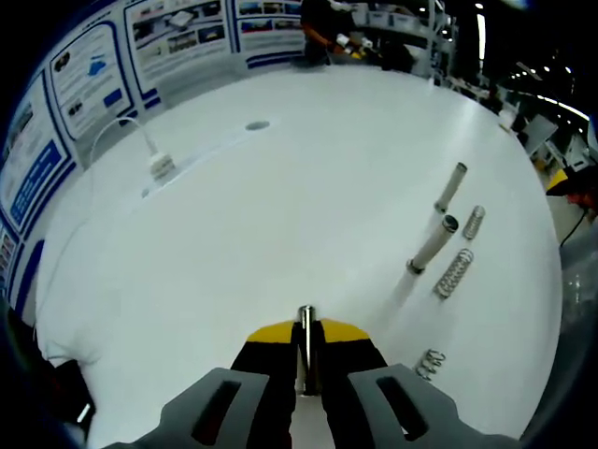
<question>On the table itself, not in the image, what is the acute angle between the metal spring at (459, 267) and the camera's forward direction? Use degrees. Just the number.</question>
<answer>62</answer>
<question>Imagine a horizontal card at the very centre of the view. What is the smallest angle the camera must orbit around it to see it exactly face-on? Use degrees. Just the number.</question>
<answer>38</answer>
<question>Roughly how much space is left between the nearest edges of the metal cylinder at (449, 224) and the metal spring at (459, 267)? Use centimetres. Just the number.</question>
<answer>1.7</answer>
